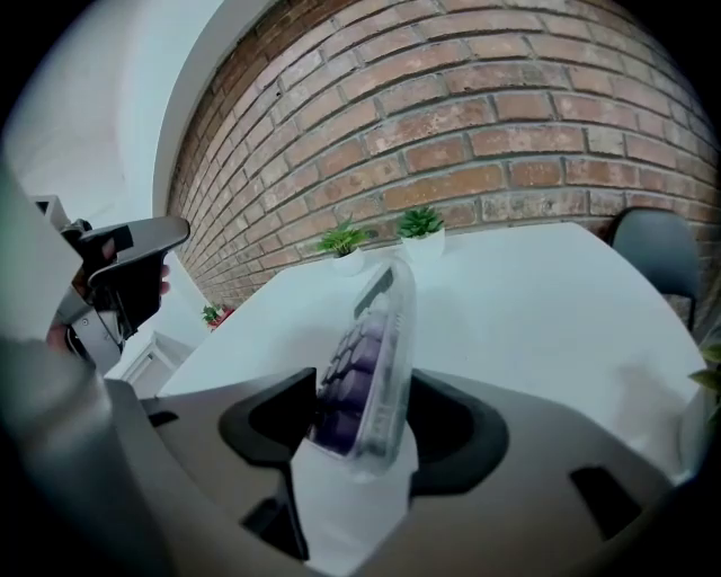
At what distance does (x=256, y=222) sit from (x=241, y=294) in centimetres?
59.3

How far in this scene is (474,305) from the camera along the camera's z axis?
0.160 m

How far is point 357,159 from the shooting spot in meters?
0.287

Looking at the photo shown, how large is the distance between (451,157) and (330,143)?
0.761 ft

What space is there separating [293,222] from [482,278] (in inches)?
17.92

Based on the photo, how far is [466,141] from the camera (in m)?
0.201

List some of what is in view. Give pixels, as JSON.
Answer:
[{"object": "calculator", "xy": [371, 362]}]

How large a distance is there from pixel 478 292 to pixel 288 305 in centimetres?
31.1

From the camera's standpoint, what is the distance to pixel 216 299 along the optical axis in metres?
1.227

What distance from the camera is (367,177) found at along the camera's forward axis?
0.303 m

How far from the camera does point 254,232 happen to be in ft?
1.727

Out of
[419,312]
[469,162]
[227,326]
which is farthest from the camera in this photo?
[227,326]

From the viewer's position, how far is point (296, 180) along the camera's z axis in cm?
35.8

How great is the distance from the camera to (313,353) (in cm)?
19.4

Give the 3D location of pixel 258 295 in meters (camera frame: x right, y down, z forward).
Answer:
(-0.289, 0.026, 0.438)

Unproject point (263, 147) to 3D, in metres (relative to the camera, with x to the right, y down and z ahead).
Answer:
(-0.249, -0.357, 0.325)

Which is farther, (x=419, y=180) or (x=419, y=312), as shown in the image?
(x=419, y=180)

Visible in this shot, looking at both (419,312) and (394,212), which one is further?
(394,212)
